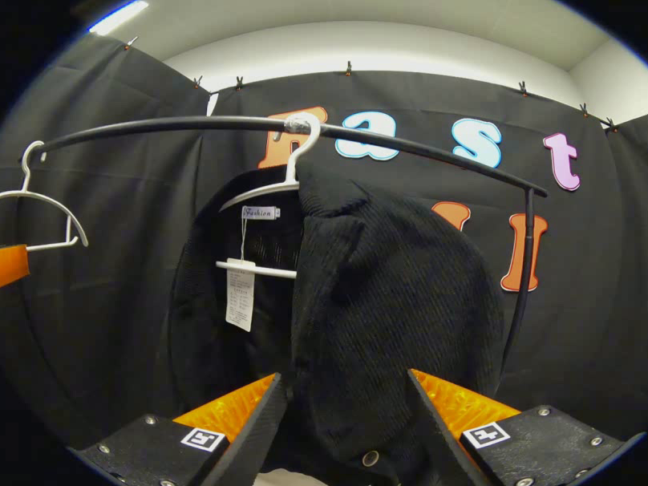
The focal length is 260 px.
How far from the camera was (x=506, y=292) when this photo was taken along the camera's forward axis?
72.8 centimetres

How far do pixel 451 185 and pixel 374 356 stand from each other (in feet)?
2.66

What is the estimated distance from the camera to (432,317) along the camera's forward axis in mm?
160

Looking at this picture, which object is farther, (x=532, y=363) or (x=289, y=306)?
(x=532, y=363)

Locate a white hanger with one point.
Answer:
[275,190]

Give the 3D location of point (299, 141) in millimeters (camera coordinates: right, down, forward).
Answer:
(-105, -473, 973)

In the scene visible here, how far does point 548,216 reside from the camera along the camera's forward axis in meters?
0.68

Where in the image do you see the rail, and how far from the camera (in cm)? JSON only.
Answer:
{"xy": [179, 123], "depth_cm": 22.8}

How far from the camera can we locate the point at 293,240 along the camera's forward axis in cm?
26.8

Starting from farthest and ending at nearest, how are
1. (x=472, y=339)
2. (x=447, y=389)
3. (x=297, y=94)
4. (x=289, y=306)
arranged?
(x=297, y=94) > (x=289, y=306) > (x=472, y=339) > (x=447, y=389)

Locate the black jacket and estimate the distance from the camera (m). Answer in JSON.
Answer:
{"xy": [379, 298], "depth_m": 0.172}

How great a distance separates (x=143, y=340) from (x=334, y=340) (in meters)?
0.97

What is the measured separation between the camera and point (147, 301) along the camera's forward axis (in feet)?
2.61

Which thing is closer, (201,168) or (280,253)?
(280,253)

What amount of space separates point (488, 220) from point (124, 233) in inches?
50.54

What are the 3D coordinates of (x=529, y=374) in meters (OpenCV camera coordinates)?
(0.838, 0.608, 0.654)

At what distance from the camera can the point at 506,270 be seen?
73.1 cm

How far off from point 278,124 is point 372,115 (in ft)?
2.68

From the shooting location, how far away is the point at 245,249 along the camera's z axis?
0.970ft

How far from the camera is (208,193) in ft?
3.60
